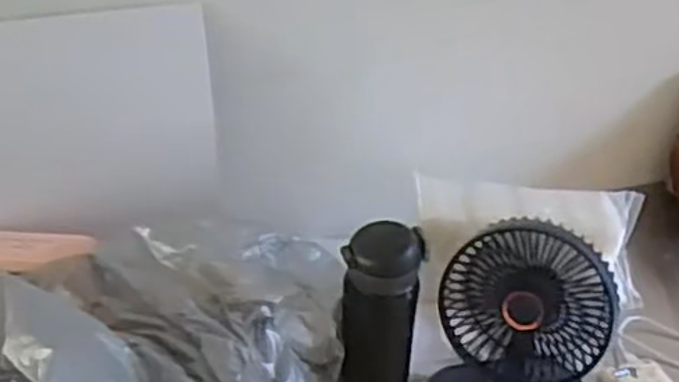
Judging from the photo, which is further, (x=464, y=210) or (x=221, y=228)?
(x=464, y=210)

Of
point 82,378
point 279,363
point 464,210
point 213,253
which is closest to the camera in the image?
point 82,378

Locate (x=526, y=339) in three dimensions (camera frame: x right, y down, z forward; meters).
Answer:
(0.168, 0.133, 0.766)

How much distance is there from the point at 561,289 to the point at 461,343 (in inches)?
3.97

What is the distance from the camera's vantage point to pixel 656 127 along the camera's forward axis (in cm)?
109.7

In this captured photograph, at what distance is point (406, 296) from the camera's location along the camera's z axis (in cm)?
70.1

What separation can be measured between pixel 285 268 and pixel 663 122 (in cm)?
58.6

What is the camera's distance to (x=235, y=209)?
922 mm

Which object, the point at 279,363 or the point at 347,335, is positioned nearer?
the point at 279,363

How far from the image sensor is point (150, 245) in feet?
2.41

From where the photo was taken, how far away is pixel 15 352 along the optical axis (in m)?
0.56

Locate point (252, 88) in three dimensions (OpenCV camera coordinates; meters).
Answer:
(-0.094, -0.110, 0.919)

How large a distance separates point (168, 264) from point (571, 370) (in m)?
0.37

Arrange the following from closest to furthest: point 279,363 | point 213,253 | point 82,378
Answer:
point 82,378, point 279,363, point 213,253

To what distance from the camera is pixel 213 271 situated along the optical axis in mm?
701

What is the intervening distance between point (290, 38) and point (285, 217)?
0.20 m

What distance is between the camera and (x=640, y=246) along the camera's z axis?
1.15m

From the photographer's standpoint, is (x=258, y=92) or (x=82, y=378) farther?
(x=258, y=92)

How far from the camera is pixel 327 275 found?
2.500ft

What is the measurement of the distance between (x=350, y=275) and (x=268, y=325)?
83 mm

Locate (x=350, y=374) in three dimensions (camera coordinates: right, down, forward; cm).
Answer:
(1.0, 16.3, 74.9)

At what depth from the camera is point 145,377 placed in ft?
2.00

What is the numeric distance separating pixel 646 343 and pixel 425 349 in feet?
0.76
